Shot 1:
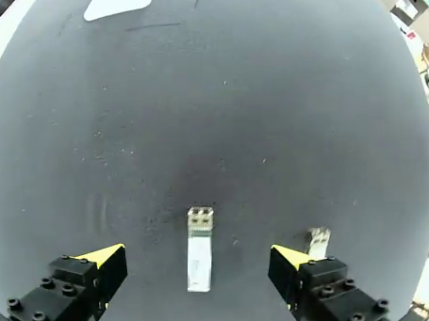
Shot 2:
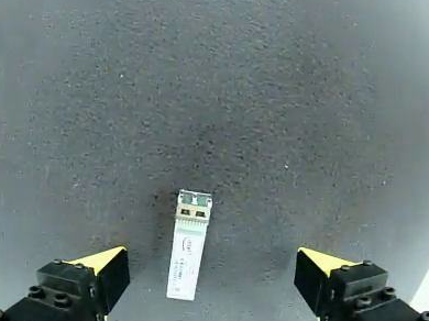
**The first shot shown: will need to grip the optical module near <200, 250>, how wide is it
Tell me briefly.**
The optical module near <200, 250> has a width of 0.6 inches.

